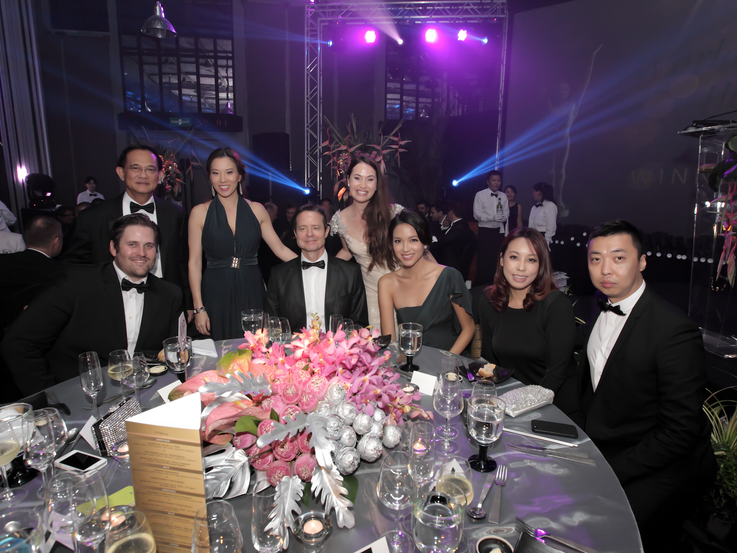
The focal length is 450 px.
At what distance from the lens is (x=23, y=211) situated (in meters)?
7.34

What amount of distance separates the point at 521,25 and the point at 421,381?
30.6ft

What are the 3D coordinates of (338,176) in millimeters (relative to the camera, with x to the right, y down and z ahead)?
(-528, -1790, 7973)

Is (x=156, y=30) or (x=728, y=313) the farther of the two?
(x=156, y=30)

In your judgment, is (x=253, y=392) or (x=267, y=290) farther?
(x=267, y=290)

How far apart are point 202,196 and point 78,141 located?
3.01 meters

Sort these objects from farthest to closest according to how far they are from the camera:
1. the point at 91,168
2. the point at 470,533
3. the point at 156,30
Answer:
the point at 91,168
the point at 156,30
the point at 470,533

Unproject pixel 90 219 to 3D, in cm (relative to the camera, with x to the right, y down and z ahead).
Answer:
(-201, -41, 324)

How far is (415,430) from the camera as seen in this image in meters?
1.20

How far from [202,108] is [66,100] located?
2995 mm

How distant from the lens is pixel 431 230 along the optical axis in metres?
5.71

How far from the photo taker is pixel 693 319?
398 cm

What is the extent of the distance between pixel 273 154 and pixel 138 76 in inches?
170

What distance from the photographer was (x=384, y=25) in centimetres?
929

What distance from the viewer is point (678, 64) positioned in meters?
6.87

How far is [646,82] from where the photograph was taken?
731 cm

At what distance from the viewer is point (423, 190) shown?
35.0 feet

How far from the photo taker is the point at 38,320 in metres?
2.16

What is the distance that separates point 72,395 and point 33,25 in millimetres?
10373

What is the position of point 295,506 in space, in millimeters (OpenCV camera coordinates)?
(-167, 530, 1037)

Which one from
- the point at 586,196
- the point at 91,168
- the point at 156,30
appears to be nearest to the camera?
the point at 156,30

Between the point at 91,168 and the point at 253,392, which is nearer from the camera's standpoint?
the point at 253,392

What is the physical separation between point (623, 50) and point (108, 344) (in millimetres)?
8837
